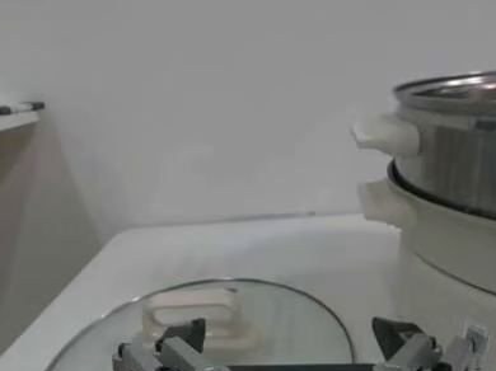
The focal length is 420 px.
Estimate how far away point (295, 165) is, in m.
0.666
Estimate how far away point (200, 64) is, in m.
0.610
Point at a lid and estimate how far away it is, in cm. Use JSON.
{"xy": [271, 324], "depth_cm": 42.6}
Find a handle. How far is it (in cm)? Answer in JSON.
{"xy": [384, 134], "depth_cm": 32.0}
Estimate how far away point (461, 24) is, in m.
0.573
